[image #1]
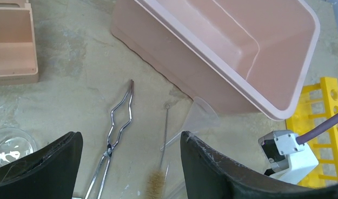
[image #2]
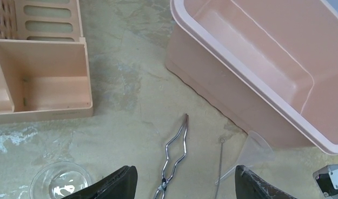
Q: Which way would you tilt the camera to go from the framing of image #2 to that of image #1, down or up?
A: down
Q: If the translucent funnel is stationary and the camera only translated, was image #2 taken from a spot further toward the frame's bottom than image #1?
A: no
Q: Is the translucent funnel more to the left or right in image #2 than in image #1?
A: right
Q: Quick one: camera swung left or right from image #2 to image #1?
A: right
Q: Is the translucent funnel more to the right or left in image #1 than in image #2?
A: left
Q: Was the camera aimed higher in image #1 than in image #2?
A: no
